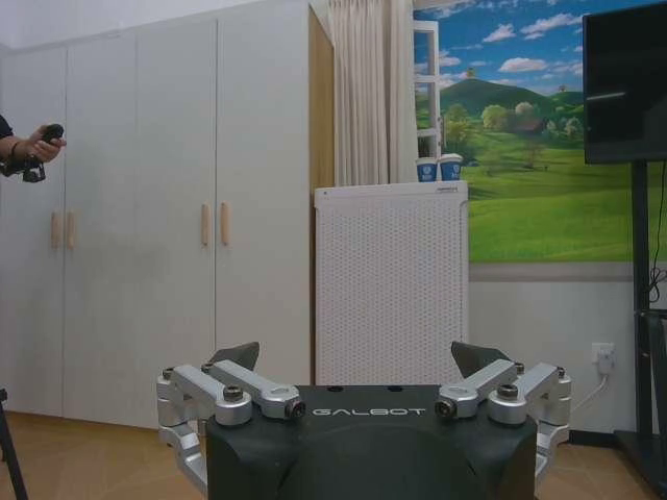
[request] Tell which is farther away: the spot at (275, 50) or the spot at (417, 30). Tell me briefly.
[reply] It would be the spot at (417, 30).
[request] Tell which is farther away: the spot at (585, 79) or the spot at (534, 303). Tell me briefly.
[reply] It would be the spot at (534, 303).
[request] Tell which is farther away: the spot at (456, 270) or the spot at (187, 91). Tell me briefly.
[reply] It would be the spot at (187, 91).
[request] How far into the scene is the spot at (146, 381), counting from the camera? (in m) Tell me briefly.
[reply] Its depth is about 1.67 metres.
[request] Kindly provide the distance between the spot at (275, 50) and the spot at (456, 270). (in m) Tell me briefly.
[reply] The distance is about 1.05 metres.
